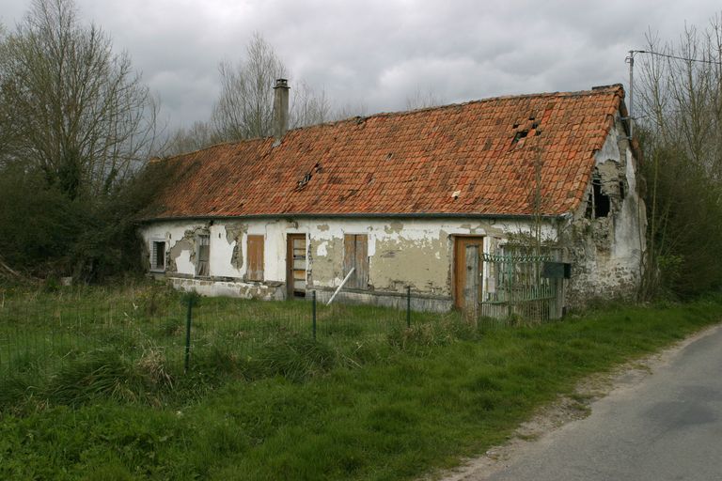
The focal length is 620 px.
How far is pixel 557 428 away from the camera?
21.0 feet

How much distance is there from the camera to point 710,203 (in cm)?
1731

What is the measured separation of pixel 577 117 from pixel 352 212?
6.04 meters

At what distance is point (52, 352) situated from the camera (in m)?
7.56

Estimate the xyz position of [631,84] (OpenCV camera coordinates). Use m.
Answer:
(8.30, -4.81, 19.05)

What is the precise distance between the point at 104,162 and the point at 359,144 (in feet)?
34.9

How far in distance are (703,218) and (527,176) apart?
609 cm

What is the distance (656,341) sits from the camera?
1122cm

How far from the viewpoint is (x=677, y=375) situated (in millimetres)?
8789

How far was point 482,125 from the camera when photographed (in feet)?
54.9

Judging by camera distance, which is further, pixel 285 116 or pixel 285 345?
pixel 285 116

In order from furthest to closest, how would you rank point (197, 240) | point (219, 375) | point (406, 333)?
point (197, 240) > point (406, 333) > point (219, 375)

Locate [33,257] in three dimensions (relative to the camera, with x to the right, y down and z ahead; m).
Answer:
(-10.87, 0.58, 20.58)

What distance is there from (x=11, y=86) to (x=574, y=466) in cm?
2025

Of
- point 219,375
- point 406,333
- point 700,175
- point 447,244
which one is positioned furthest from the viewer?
point 700,175

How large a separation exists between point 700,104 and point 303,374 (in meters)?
22.7

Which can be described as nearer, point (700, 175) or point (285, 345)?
point (285, 345)

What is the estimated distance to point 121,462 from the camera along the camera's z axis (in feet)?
16.2

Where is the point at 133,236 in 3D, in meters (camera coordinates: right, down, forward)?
(-8.78, -0.16, 24.00)

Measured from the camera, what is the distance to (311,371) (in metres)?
7.46

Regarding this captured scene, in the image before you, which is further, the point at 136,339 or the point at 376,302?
the point at 376,302

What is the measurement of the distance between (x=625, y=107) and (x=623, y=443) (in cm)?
1170

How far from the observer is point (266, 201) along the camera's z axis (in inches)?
747
